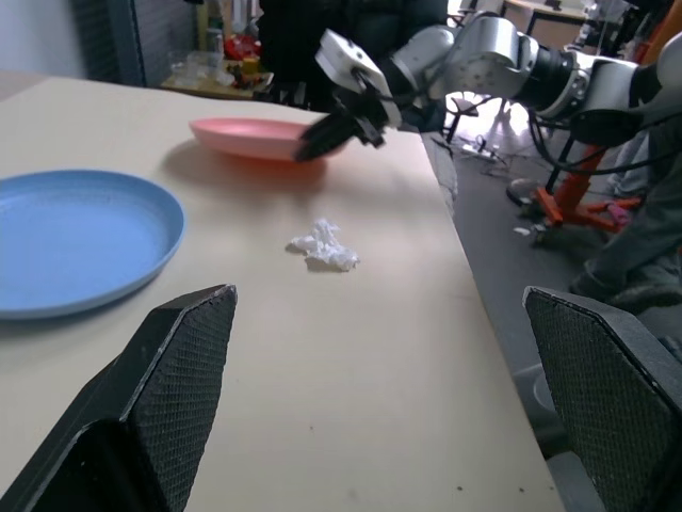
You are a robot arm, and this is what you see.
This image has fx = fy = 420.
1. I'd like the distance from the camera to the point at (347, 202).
0.467 m
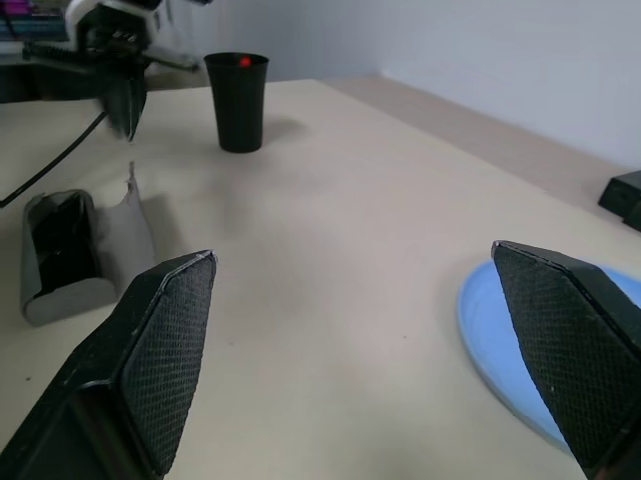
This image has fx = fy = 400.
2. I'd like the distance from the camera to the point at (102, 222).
0.377 m
